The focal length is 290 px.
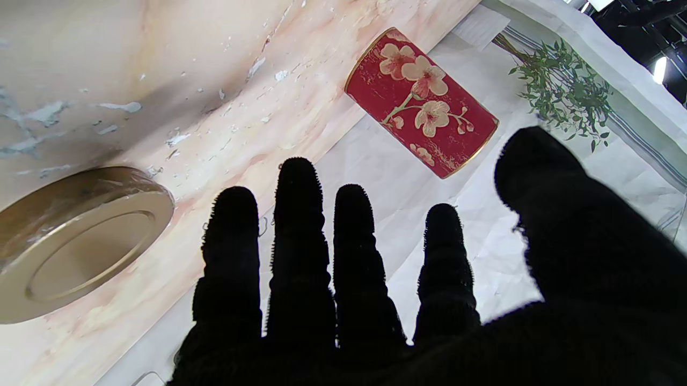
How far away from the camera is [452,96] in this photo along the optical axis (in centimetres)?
32.8

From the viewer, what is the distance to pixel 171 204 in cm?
17.4

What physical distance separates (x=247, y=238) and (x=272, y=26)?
12.6 centimetres

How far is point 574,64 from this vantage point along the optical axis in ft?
2.640

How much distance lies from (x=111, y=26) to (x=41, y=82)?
0.094ft

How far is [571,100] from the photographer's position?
76.7cm

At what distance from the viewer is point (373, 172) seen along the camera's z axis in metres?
0.608

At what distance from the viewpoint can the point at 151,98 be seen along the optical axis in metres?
0.133

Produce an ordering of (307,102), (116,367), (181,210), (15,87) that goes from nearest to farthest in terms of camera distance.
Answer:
1. (15,87)
2. (181,210)
3. (307,102)
4. (116,367)

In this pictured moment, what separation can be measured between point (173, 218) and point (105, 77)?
153 mm

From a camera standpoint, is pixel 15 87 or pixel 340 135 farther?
pixel 340 135

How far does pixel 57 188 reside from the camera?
12.1cm

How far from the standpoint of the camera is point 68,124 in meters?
0.109

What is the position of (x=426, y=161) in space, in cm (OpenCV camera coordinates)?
(9.3, -3.4, 35.5)

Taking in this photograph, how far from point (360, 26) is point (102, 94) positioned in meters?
0.219

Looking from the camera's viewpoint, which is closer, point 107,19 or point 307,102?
point 107,19

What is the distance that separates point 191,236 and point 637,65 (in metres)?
1.154

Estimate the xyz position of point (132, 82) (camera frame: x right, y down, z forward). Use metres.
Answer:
(-0.089, -0.044, 0.119)

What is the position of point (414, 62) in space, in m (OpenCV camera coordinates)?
(0.074, -0.143, 0.332)

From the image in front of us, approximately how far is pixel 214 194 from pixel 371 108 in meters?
0.201

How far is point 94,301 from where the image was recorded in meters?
0.228

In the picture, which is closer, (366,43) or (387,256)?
(366,43)

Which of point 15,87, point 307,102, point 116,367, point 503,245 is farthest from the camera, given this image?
point 503,245
